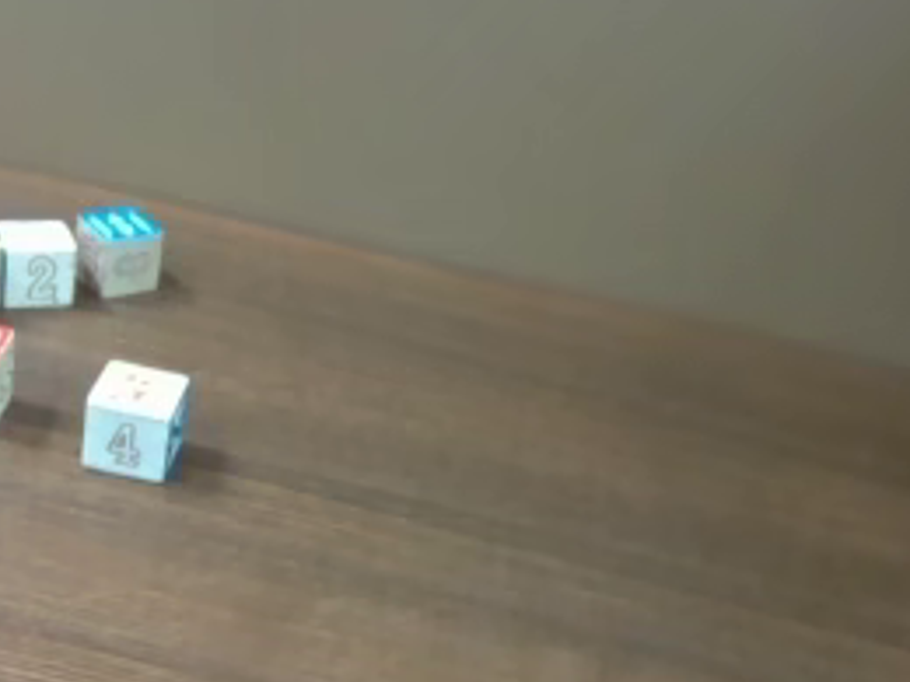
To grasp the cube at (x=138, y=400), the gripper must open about 3.4 centimeters.
